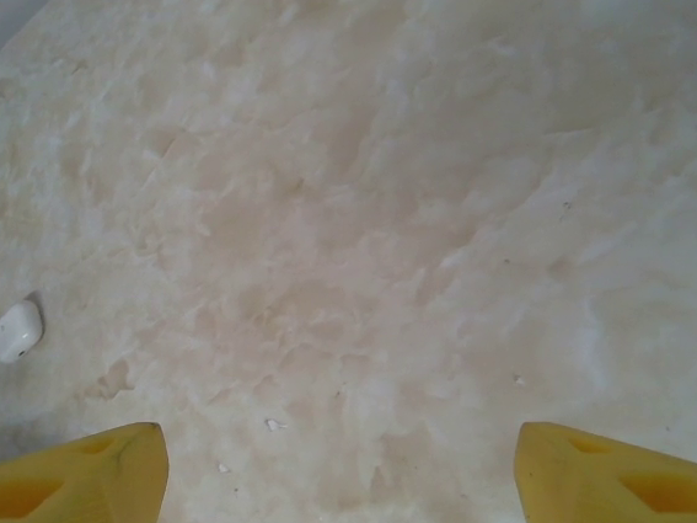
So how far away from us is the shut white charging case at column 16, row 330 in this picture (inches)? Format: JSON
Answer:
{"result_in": 16.8}
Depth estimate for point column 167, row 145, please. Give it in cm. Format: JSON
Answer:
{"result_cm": 38.9}
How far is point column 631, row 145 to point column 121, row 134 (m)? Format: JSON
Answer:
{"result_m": 0.390}
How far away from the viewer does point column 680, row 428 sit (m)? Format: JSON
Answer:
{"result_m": 0.205}
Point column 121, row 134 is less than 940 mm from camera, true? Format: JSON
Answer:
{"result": true}
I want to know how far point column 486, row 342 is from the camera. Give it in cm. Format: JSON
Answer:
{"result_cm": 24.8}
